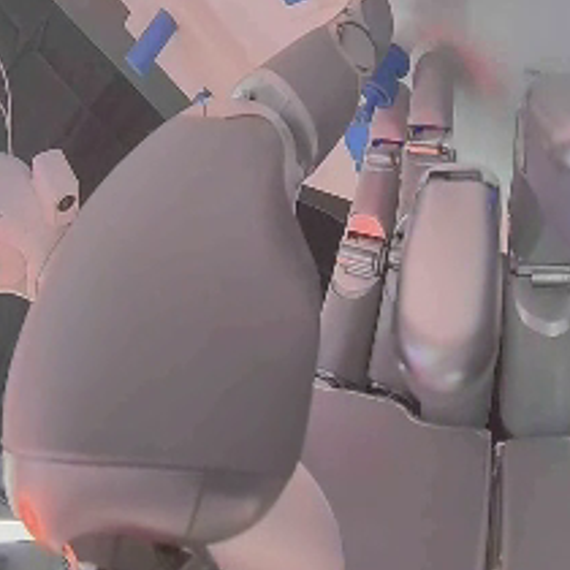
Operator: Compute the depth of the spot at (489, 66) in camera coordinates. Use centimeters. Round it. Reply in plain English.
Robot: The camera sees the spot at (489, 66) at a depth of 10 cm.
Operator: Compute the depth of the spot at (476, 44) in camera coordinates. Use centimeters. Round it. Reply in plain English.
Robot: The camera sees the spot at (476, 44) at a depth of 10 cm.
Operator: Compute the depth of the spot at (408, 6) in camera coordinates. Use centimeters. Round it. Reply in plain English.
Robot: The camera sees the spot at (408, 6) at a depth of 10 cm.
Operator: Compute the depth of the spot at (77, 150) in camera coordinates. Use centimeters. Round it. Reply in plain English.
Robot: The camera sees the spot at (77, 150) at a depth of 97 cm.
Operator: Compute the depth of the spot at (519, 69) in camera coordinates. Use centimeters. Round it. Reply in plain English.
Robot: The camera sees the spot at (519, 69) at a depth of 9 cm.
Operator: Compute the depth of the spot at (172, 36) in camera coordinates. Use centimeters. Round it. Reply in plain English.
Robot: The camera sees the spot at (172, 36) at a depth of 23 cm.
